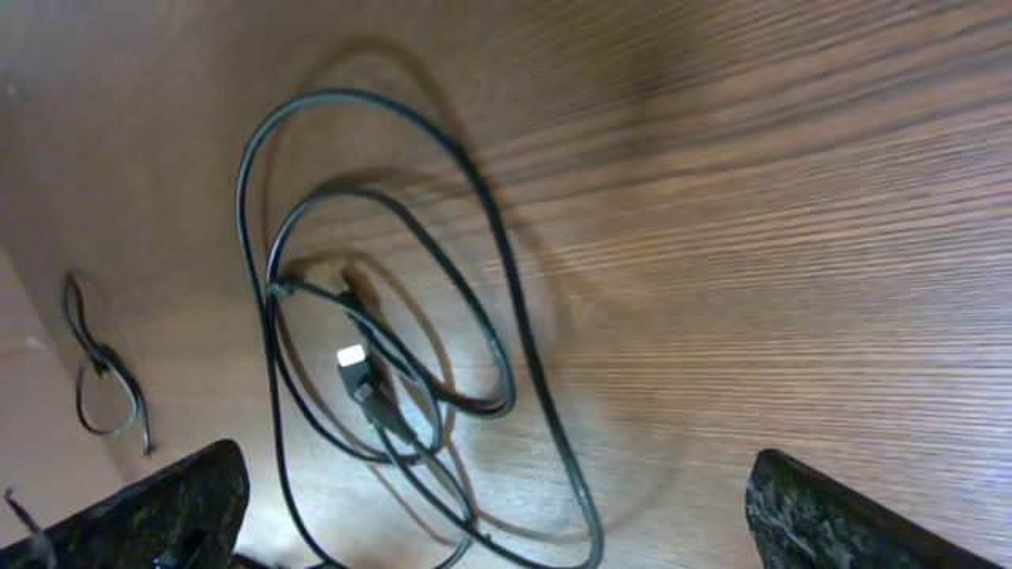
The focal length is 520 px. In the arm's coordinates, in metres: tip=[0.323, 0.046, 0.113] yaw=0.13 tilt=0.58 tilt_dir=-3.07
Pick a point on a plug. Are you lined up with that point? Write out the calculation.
Plug: at (356, 376)
Spot straight below the gripper: (687, 271)
Gap right in the picture ≈ -0.187 m
Gap up in the picture ≈ -0.109 m
Picture right, in the arm's axes = (cos(yaw), sin(yaw)) = (cos(0.13), sin(0.13)) = (0.992, 0.130)
Picture up, in the arm's axes = (-sin(yaw), cos(yaw)) = (-0.130, 0.992)
Move = gap right × picture right + gap up × picture up = -0.187 × (0.992, 0.130) + (-0.109) × (-0.130, 0.992) = (-0.171, -0.132) m
Target = tip + move = (0.323, 0.046) + (-0.171, -0.132) = (0.152, -0.086) m
Length of the move = √((-0.171)² + (-0.132)²) = 0.216 m
Lined up (within 0.02 m)? 0.216 ≥ 0.02, so no
